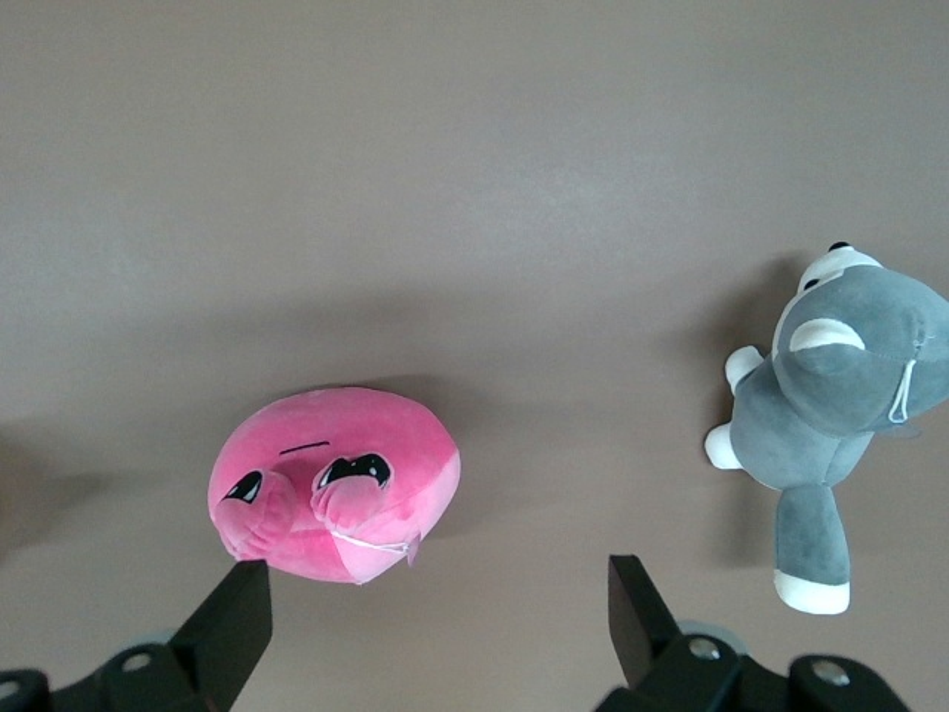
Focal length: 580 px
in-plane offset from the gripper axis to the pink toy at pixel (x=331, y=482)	left 2.9 inches / down 1.3 inches
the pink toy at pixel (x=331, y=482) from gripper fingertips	7.3 inches
